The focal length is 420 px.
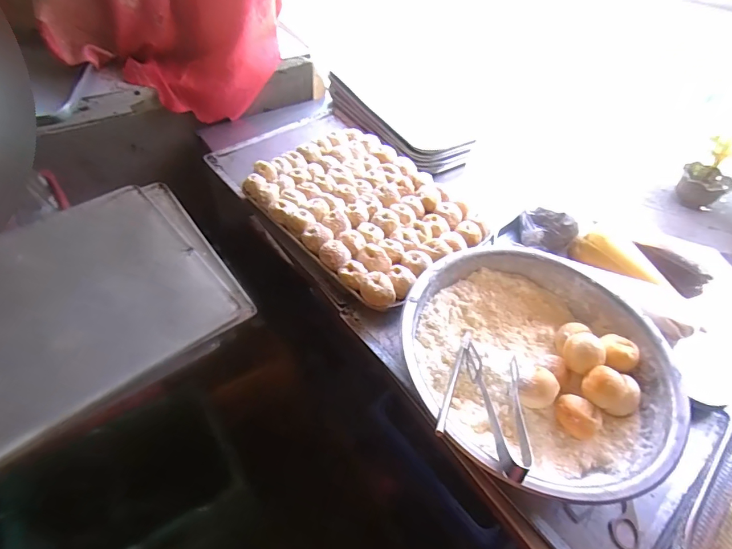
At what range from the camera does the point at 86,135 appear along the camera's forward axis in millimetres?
858

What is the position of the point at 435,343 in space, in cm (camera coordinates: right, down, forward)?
(9.2, 9.2, 56.1)

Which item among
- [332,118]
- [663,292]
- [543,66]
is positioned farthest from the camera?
[543,66]

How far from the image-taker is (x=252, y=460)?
0.981 metres

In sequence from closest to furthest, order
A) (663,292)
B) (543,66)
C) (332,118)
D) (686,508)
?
(686,508) < (663,292) < (332,118) < (543,66)

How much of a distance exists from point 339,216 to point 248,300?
20.6 cm

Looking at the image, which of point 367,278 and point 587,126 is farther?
point 587,126

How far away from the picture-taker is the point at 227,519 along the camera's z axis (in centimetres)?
93.9

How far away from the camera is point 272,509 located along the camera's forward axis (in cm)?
97.1

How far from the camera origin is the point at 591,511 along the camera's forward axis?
1.578 feet

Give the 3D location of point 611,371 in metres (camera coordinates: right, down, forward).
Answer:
(0.295, 0.117, 0.507)

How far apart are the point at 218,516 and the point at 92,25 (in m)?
1.045

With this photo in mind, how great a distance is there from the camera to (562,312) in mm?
627

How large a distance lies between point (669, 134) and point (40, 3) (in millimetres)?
2493

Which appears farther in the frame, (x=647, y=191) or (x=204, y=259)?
(x=647, y=191)

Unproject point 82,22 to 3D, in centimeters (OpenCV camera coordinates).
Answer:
(-53.4, -47.4, 79.3)

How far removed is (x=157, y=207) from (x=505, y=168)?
1.846 m

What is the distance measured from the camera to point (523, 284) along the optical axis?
0.630 meters

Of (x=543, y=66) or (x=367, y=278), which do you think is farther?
(x=543, y=66)

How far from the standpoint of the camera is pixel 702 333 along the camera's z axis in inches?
26.26

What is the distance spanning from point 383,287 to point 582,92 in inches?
81.59

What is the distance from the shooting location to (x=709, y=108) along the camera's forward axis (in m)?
2.006

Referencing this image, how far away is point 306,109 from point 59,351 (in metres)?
0.761
